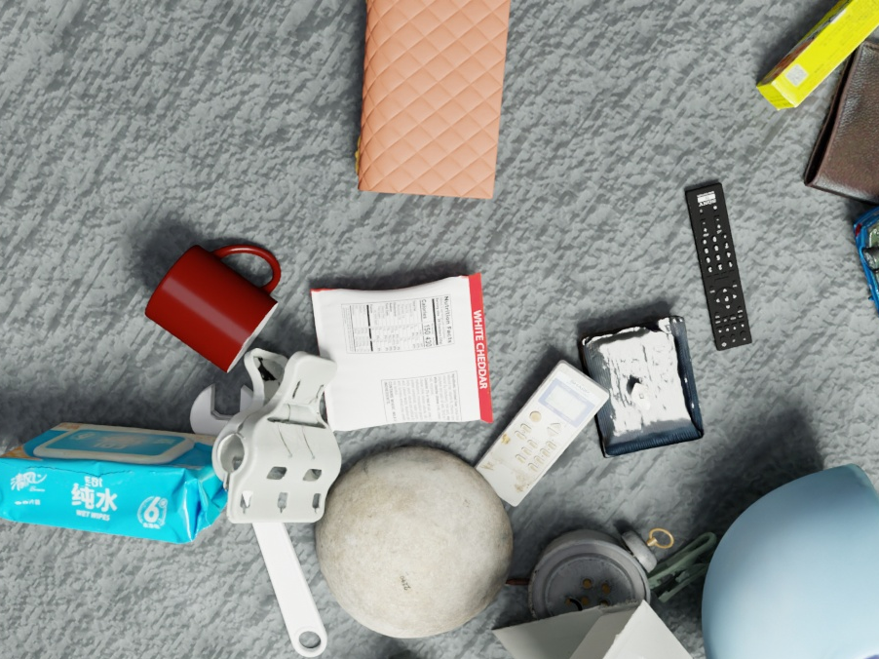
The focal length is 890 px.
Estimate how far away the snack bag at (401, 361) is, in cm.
76.2
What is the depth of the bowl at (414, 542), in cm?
77.3
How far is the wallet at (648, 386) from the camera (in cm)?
76.8
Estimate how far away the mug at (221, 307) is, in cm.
74.7
